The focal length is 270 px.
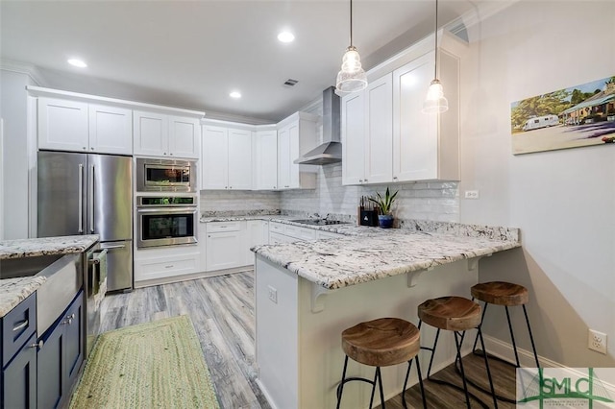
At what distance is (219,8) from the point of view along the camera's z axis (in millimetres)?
2244

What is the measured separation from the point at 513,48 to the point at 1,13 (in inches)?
165

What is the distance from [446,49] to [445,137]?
74 centimetres

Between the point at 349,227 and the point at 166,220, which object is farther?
the point at 166,220

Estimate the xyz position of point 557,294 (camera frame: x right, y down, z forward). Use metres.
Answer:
(1.76, 0.63, 1.91)

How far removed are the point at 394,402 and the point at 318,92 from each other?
381 centimetres

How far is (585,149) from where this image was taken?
1.76 meters

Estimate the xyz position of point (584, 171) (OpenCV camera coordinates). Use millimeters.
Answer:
(1802, -215, 1760)

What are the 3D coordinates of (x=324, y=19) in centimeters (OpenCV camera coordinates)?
(15, -162, 237)

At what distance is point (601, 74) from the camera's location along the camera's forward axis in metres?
1.70

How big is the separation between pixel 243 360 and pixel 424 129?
244 centimetres

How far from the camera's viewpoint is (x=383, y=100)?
2.71 meters

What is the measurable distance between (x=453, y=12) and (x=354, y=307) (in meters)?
2.52

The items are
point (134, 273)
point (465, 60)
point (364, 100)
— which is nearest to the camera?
point (465, 60)

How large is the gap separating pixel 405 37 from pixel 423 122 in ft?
3.20

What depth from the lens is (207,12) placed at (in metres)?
2.30

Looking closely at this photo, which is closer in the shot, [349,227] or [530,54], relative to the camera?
[530,54]

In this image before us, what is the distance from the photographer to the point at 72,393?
5.69 feet

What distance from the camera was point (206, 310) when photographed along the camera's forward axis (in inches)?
122

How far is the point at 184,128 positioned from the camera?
13.7ft

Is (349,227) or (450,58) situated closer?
(450,58)

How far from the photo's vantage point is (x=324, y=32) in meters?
2.55

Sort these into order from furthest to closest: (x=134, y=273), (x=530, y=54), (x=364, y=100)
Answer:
(x=134, y=273)
(x=364, y=100)
(x=530, y=54)
